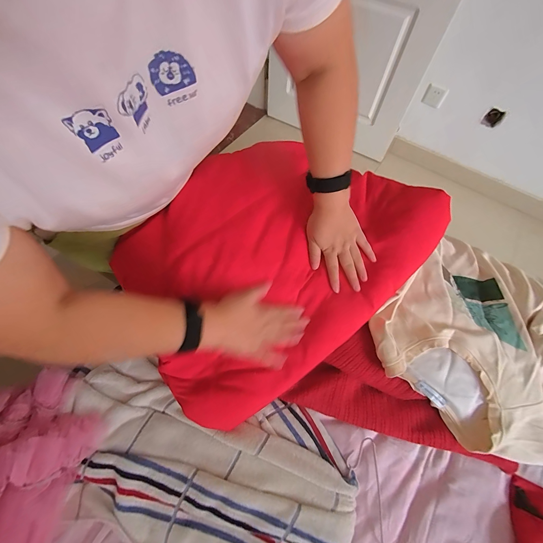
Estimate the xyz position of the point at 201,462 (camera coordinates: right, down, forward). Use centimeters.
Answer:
(-11.5, 31.2, 43.1)

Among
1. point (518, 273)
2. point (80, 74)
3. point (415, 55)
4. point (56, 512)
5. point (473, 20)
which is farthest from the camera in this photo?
point (473, 20)

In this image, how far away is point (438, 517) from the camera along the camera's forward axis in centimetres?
43.2

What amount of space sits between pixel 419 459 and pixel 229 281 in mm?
468

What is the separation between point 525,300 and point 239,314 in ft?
2.126

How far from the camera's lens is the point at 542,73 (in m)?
1.094

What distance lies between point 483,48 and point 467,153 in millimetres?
480

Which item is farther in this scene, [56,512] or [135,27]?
[56,512]

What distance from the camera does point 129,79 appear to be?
0.179 m

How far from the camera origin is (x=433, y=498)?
1.465ft

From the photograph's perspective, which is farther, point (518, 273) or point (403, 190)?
point (518, 273)

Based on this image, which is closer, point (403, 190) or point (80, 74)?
point (80, 74)

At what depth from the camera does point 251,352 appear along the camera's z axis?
0.415 metres

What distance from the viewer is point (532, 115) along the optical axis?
1.146 m

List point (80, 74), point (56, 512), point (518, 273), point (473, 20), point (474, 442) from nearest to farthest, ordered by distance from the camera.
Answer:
point (80, 74)
point (56, 512)
point (474, 442)
point (518, 273)
point (473, 20)

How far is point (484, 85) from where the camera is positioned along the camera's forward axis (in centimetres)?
131.1

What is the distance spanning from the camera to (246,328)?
1.322 feet

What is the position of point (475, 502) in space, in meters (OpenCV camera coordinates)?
(0.341, 0.388, 0.441)

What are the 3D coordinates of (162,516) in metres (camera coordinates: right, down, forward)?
(-0.172, 0.386, 0.414)

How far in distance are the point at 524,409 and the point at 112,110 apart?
0.689m

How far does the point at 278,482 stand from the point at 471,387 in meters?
0.369

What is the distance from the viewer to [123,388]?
47.5 centimetres
